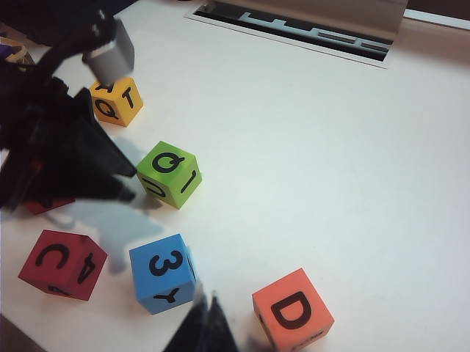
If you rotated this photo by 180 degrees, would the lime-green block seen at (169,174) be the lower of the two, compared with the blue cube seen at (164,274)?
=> yes
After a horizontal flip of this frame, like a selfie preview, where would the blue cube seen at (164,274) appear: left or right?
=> right
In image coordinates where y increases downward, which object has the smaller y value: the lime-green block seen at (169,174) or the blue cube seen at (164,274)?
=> the lime-green block
